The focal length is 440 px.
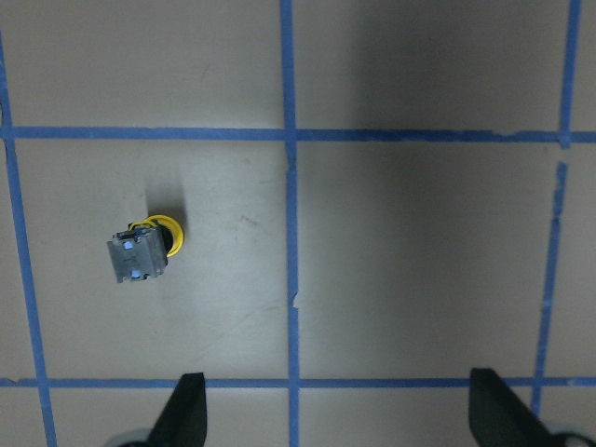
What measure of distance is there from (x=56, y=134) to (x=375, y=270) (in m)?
0.30

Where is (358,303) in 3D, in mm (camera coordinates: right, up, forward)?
(49, -75, 411)

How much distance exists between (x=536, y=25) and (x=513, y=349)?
0.966 feet

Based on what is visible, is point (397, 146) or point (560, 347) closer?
point (397, 146)

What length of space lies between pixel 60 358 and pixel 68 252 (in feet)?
0.35

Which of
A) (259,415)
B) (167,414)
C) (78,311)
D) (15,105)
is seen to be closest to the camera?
(167,414)

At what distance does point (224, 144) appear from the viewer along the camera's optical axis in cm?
37.5

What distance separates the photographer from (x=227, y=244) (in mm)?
396

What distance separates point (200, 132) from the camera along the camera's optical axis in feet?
1.22

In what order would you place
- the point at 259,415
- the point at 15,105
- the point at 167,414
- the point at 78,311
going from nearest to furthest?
the point at 167,414, the point at 15,105, the point at 78,311, the point at 259,415

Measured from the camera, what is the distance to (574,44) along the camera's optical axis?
360 millimetres

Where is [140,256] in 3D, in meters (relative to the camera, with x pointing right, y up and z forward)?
(-0.124, -0.025, 0.326)

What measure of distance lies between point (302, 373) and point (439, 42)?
325mm

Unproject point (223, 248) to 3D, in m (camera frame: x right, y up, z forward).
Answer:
(-0.074, -0.023, 0.396)

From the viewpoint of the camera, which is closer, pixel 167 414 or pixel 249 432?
pixel 167 414

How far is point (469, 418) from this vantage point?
133mm

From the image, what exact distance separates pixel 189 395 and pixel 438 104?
32.3 cm

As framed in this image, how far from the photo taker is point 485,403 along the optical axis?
12.4cm

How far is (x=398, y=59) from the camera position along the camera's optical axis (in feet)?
1.18

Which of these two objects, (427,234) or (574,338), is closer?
(427,234)

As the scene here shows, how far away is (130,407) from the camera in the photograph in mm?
431

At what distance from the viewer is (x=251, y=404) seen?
0.43 metres

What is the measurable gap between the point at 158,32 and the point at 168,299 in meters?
0.23
